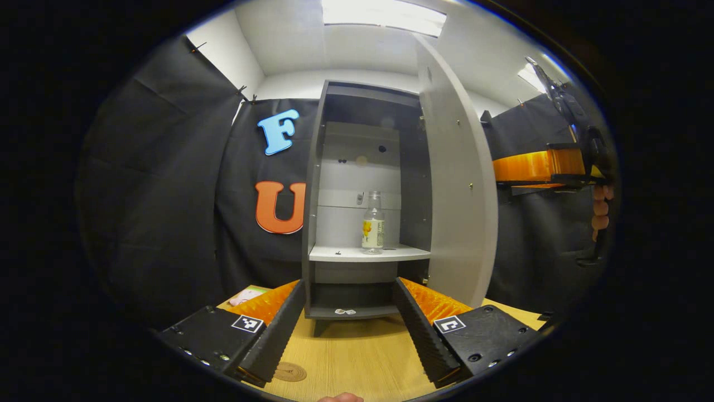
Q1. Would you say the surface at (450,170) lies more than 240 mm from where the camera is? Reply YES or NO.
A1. YES.

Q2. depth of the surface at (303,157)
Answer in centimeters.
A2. Approx. 85.8 cm.

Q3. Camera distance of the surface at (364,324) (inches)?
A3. Approx. 18.6 in.

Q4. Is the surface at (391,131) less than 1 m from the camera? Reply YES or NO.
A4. YES.

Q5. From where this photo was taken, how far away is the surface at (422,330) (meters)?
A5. Approx. 0.072 m.

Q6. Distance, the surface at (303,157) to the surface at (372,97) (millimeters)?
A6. Approx. 510 mm.

